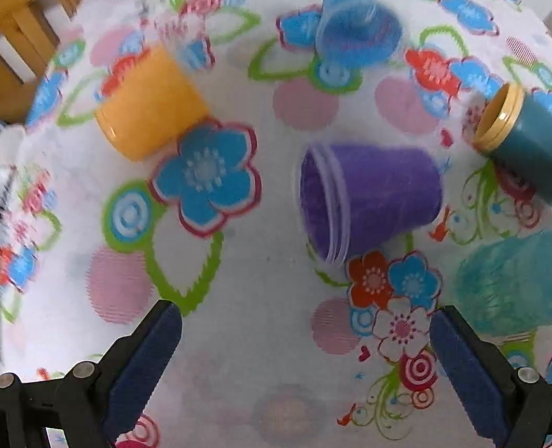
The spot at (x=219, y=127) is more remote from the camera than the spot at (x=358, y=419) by 66 millimeters.
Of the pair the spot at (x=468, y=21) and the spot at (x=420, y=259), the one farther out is the spot at (x=468, y=21).
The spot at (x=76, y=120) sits 256 millimeters from the camera.
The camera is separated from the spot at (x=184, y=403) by 185 millimeters.
